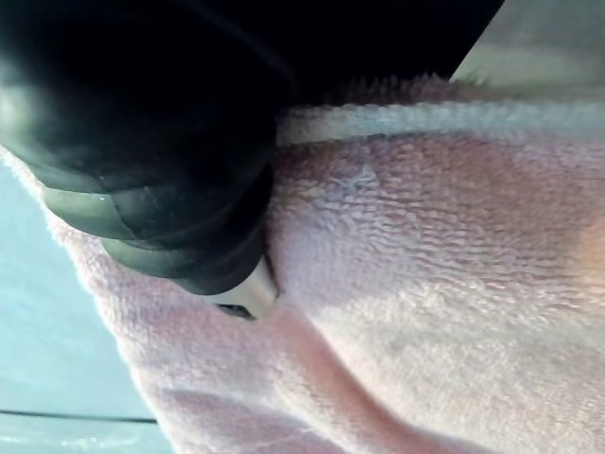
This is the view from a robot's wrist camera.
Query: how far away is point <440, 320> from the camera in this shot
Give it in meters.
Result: 0.075
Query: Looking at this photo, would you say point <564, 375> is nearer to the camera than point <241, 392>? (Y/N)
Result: Y
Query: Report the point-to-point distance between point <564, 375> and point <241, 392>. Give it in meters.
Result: 0.106
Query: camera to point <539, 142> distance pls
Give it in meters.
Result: 0.064
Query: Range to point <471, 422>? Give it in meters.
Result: 0.100
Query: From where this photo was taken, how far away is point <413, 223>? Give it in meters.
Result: 0.062
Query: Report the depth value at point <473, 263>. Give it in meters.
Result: 0.064
